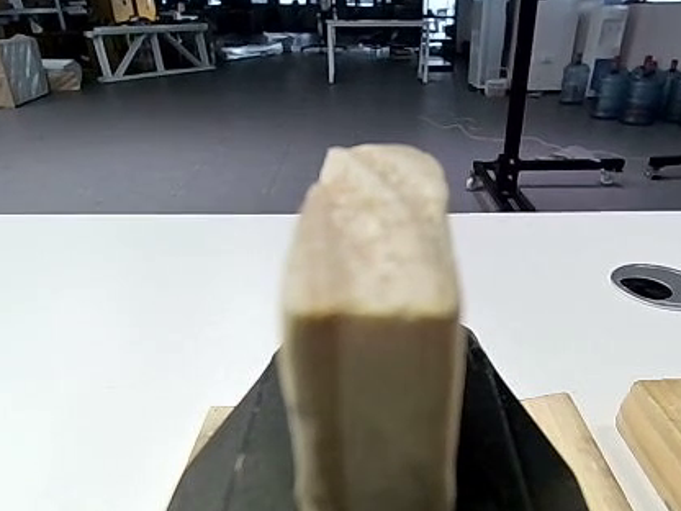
1. Is distance camera to the spot at (580, 356) smaller than 0.5 m?
Yep.
2. Which is the closer of the two, the spot at (121, 384) or the short wooden crossbar at pixel (367, 398)? Answer in a sentence.
Between the spot at (121, 384) and the short wooden crossbar at pixel (367, 398), the lens is nearest to the short wooden crossbar at pixel (367, 398).
3. how far away is the spot at (117, 359) from the camera in this shot
Give it in metres. Answer in a sentence.
The picture puts the spot at (117, 359) at a depth of 0.249 m.
4. camera to the spot at (505, 336) distance pls
Give it in metres. Answer in a sentence.
From where the picture was taken, the spot at (505, 336) is about 0.254 m away.
5. How far does the camera sit from the spot at (359, 500) in metres? Answer in a sentence.
From the viewpoint of this photo, the spot at (359, 500) is 0.051 m away.
6. How far is the short wooden crossbar at pixel (367, 398) located from the spot at (580, 356) in metres? Answer in a sentence.
As the crow flies, the short wooden crossbar at pixel (367, 398) to the spot at (580, 356) is 0.225 m.
